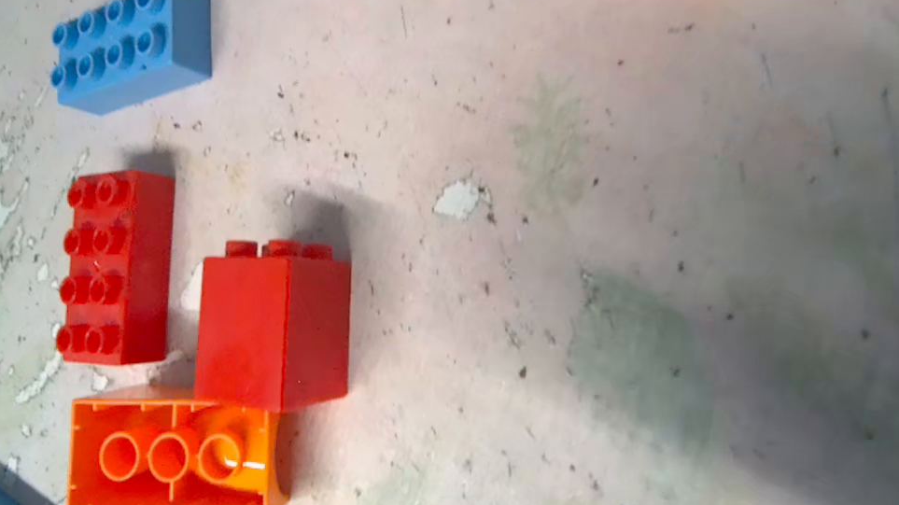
To grasp the red cube near (x=276, y=293), the gripper must open about 4.3 centimetres.
In this image, the depth of the red cube near (x=276, y=293) is roughly 17.1 centimetres.
